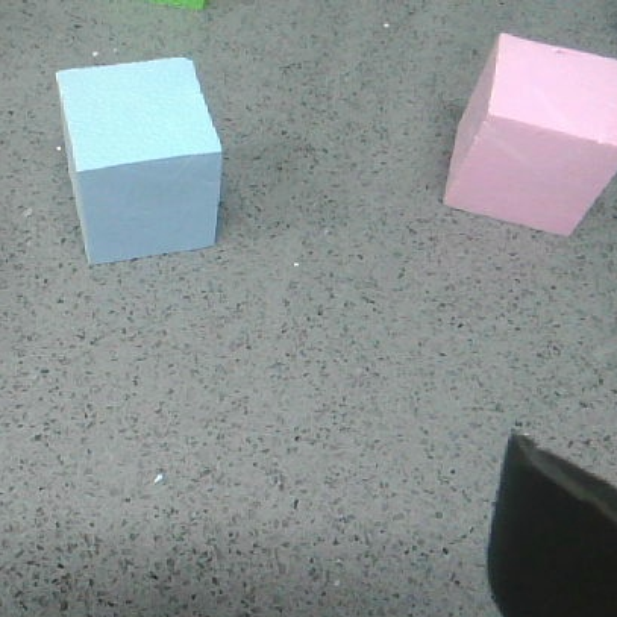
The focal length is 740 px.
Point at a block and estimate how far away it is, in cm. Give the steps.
Position in the image: (544, 135)
Edges: (523, 225), (567, 49)
Apparent size = √((567 − 523)² + (225 − 49)²) = 181 px
True size ≈ 8.2 cm
Depth = focal length × true size / apparent size = 740 × 8.2 / 181 = 33.5 cm
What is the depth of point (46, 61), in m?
0.412
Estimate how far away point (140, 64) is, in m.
0.324
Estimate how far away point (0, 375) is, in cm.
30.6
